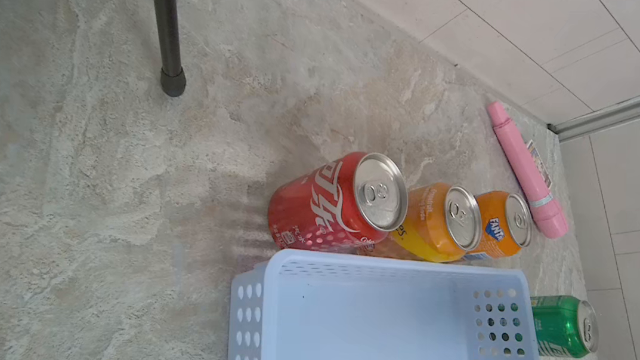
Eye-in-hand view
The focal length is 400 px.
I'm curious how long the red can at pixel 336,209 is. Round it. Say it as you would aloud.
Twelve centimetres.
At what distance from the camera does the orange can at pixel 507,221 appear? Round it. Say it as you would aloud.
Thirty-eight centimetres.
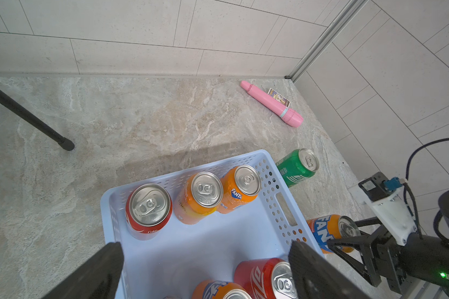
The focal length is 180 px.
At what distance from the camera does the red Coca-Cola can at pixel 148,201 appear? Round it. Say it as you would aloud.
Twenty-four centimetres.
